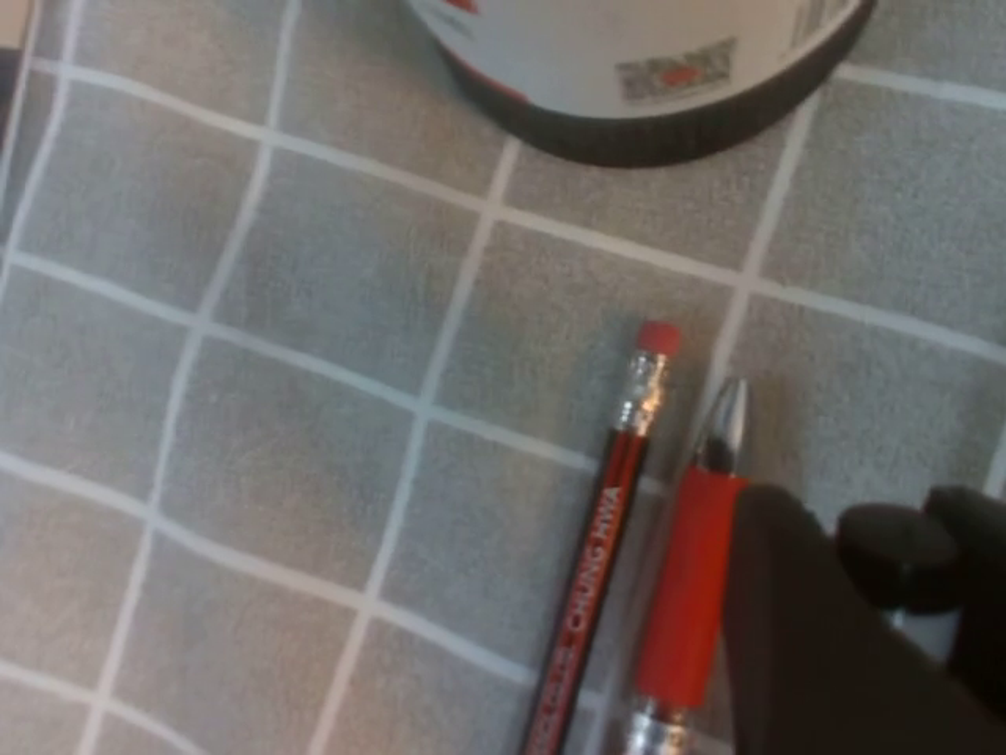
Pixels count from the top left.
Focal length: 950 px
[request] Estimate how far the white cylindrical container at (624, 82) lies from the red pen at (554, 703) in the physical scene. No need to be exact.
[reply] I'd say 107 mm.
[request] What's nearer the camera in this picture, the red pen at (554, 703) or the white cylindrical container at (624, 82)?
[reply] It looks like the white cylindrical container is nearer.
